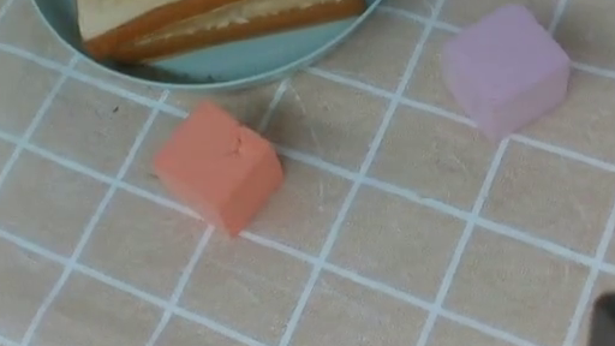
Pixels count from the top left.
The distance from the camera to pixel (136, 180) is 46.1 centimeters.
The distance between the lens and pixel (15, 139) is 47.7 centimeters.
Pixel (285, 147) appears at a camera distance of 45.7 centimeters.
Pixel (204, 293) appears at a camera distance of 43.5 centimeters.
